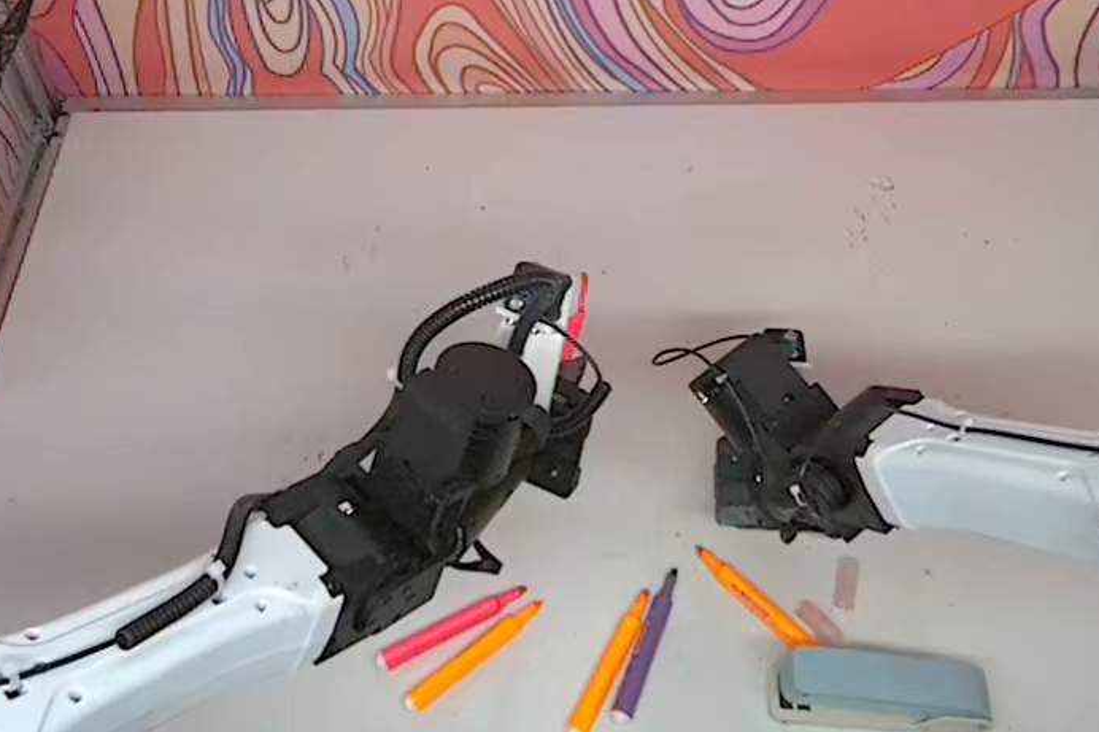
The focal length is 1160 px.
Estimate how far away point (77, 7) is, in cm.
118.2
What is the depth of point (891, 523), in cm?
66.9
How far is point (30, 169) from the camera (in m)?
1.229
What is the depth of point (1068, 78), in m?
1.298
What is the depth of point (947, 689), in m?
0.815
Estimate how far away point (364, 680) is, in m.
0.857
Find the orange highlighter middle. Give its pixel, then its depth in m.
(591, 704), 0.835 m
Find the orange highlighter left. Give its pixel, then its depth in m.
(474, 654), 0.859 m
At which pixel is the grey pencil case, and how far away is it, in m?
(847, 686), 0.795 m
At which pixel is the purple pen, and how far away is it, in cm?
(636, 670), 84.8 cm
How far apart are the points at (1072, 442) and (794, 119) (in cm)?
69.7
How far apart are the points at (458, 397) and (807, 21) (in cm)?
75.7
